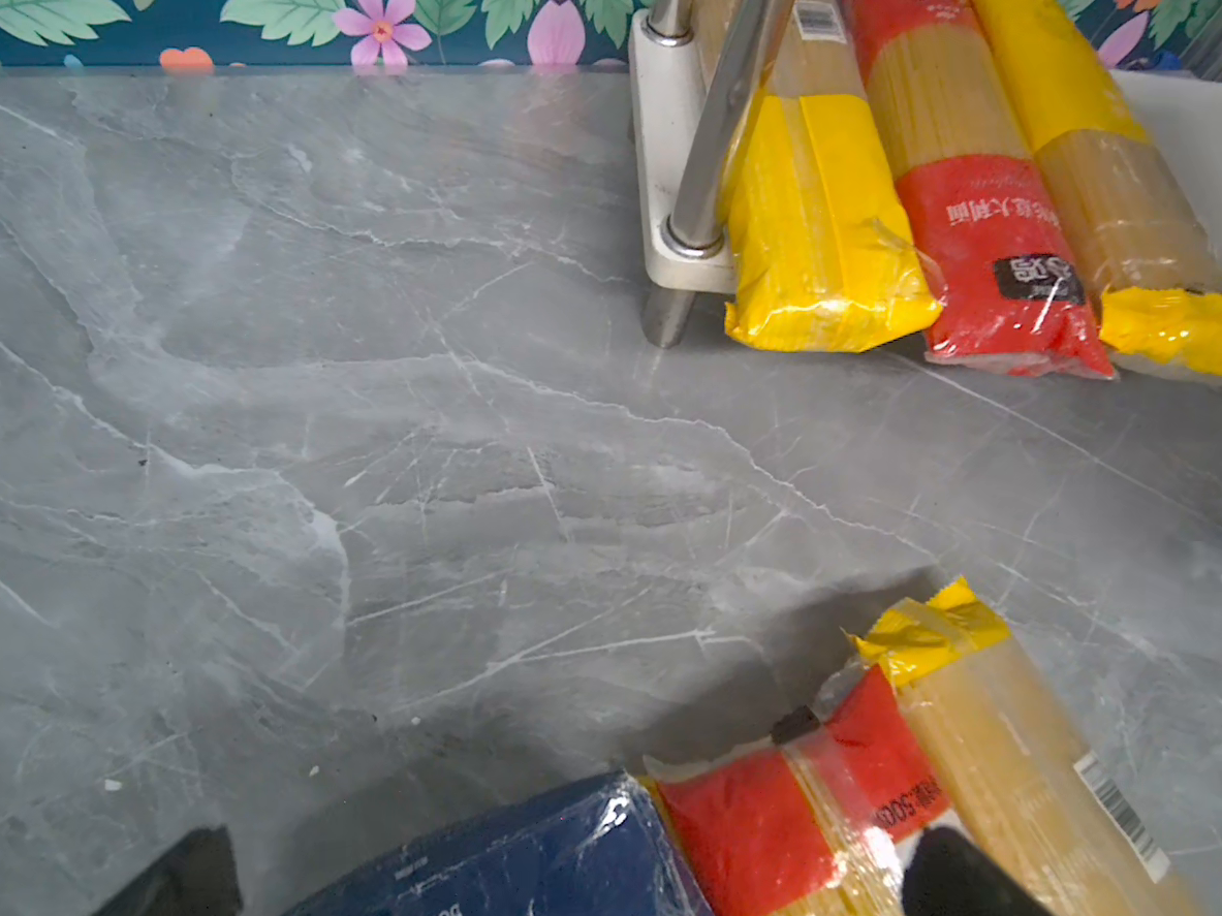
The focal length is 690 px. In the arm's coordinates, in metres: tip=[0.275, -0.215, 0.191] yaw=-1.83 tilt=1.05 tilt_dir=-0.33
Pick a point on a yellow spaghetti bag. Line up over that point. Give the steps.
Yellow spaghetti bag: pixel (1178, 326)
Going straight down, the gripper lands at: (532, 906)
Offset right in the image ≈ 0.270 m
Offset up in the image ≈ 0.201 m
Image right, in the arm's axes = (cos(yaw), sin(yaw)) = (cos(-1.83), sin(-1.83)) = (-0.256, -0.967)
Image up, in the arm's axes = (-sin(yaw), cos(yaw)) = (0.967, -0.256)
Move = offset right * image right + offset up * image up = 0.270 * (-0.256, -0.967) + 0.201 * (0.967, -0.256) = (0.125, -0.313) m
Target = tip + move = (0.275, -0.215) + (0.125, -0.313) = (0.400, -0.528) m
Length of the move = sqrt(0.125^2 + (-0.313)^2) = 0.337 m
Lined up before the move (within 0.02 m)? 0.337 >= 0.02, so no
